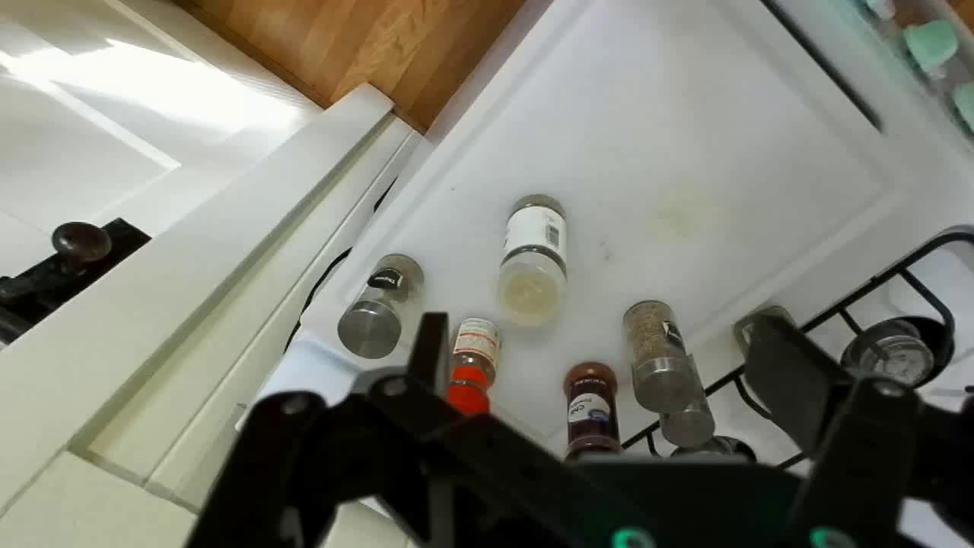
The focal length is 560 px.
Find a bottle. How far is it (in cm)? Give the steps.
Position in the image: (590, 379)
Endpoints: (567, 411), (614, 408)
Apparent size = sqrt((614 - 567)^2 + (411 - 408)^2) = 47 px
Physical size ≈ 3.9 cm
Distance from the camera = focal length * physical size / apparent size = 560 * 3.9 / 47 = 46.5 cm
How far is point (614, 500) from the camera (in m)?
0.08
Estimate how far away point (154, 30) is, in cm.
123.6
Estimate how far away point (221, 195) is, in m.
0.77
